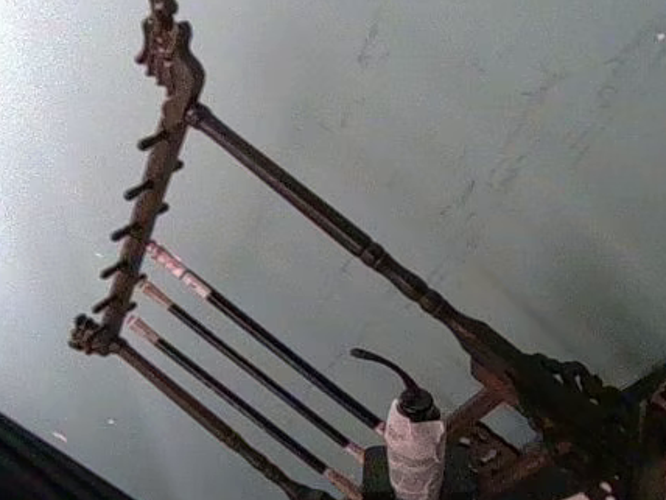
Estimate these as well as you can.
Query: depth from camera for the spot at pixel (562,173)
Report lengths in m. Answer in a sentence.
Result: From the viewpoint of this photo, the spot at pixel (562,173) is 0.370 meters away.
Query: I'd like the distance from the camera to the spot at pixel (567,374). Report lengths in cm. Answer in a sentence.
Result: Seen from the camera, the spot at pixel (567,374) lies at a depth of 33.6 centimeters.
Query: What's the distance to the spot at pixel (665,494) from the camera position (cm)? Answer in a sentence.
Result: Looking through the camera, the spot at pixel (665,494) is about 30.5 centimeters away.
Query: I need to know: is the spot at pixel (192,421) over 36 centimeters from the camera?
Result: Yes
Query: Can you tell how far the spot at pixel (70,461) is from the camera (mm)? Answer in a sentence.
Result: The spot at pixel (70,461) sits 1055 millimeters from the camera.
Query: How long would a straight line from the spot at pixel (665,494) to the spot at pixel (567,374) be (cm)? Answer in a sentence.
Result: As the crow flies, the spot at pixel (665,494) to the spot at pixel (567,374) is 7.9 centimeters.
